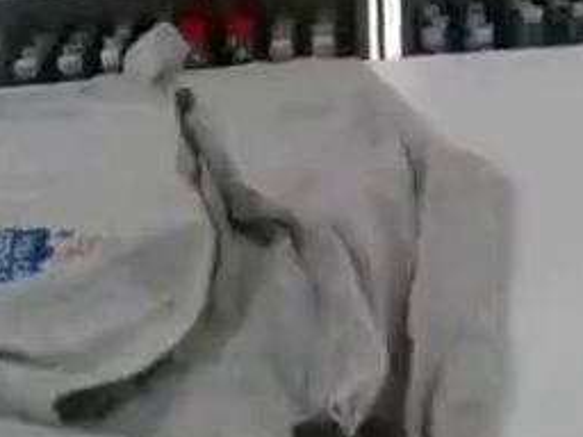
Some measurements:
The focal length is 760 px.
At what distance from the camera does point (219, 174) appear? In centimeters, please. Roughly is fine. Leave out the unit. 35
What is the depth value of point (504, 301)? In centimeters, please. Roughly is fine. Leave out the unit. 28
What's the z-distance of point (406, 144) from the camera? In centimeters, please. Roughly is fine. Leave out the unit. 38
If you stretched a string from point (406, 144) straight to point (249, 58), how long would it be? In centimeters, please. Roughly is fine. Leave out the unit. 92
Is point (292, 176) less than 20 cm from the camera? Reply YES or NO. NO
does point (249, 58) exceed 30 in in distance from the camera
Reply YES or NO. YES
